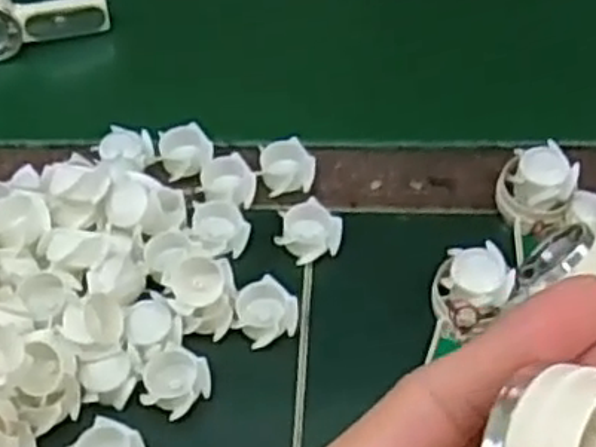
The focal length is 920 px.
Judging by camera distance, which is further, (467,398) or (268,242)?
(268,242)

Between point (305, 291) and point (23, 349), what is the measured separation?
0.14 meters

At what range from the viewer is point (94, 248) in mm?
440

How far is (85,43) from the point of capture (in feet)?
1.97

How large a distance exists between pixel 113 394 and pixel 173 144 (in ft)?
0.49

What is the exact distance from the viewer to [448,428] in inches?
7.33

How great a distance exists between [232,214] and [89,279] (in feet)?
0.26

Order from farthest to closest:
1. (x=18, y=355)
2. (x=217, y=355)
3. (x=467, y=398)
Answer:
(x=217, y=355) > (x=18, y=355) > (x=467, y=398)

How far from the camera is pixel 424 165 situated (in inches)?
19.34

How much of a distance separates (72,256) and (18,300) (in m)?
0.03

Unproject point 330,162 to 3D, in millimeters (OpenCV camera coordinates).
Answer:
(18, -33, 495)

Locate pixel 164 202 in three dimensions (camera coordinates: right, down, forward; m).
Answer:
(-0.067, -0.010, 0.459)

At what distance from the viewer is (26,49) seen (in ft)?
1.91

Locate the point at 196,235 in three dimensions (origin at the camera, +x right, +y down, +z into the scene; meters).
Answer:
(-0.051, 0.006, 0.460)

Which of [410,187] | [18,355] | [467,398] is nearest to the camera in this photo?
[467,398]

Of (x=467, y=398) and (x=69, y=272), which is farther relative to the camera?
(x=69, y=272)

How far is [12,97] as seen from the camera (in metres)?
0.61

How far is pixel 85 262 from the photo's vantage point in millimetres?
436

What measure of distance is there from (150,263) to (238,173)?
70 mm

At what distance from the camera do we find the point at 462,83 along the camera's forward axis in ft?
6.58

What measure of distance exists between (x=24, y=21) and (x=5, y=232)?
0.605ft

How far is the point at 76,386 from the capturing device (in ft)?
1.37

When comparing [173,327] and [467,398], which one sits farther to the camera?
[173,327]
